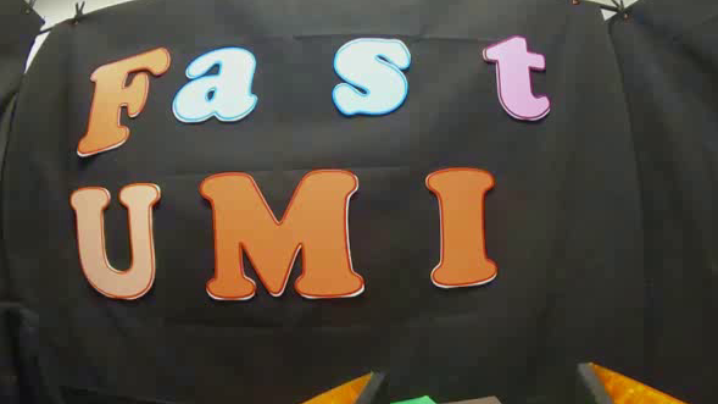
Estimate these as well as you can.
A string stretched from the spot at (617, 142) to the spot at (621, 97) would measure 210 millimetres.
A string stretched from the spot at (479, 363) to the spot at (557, 32) would measure 1296 millimetres.
A string stretched from the spot at (407, 89) to the spot at (274, 280) would measure 684 millimetres.
The estimated depth of the spot at (621, 97) from the camera is 1126 millimetres.
Weighing the spot at (490, 66) against the spot at (274, 280) for camera distance, the nearer is the spot at (274, 280).
